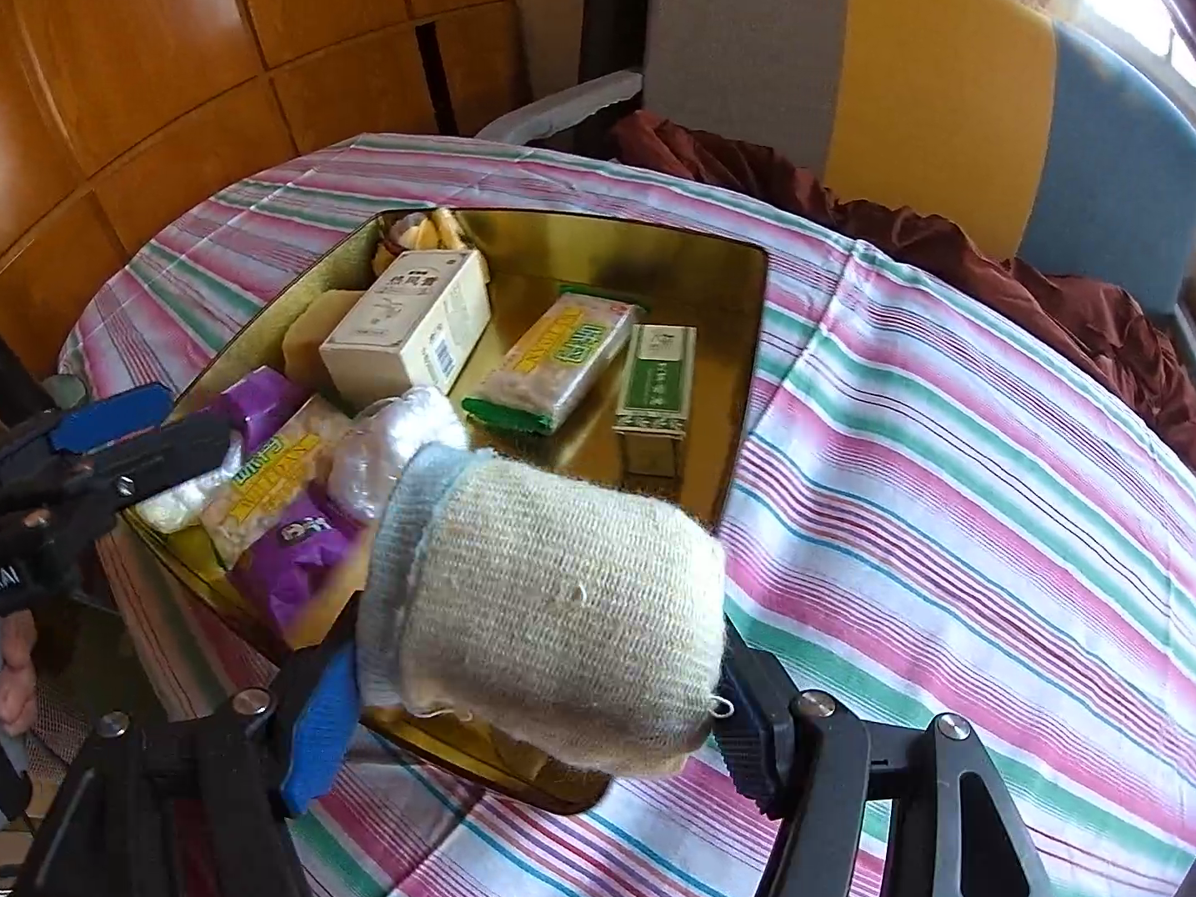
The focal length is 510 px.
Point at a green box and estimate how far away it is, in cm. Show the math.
Position in the image: (652, 403)
Endpoints: (620, 395), (689, 404)
Apparent size = √((689 − 620)² + (404 − 395)²) = 70 px
True size ≈ 3.1 cm
Depth = focal length × true size / apparent size = 510 × 3.1 / 70 = 22.6 cm
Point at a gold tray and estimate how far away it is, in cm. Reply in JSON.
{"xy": [698, 279], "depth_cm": 27.7}
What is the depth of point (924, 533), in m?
0.190
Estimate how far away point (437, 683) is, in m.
0.088
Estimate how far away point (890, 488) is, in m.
0.207
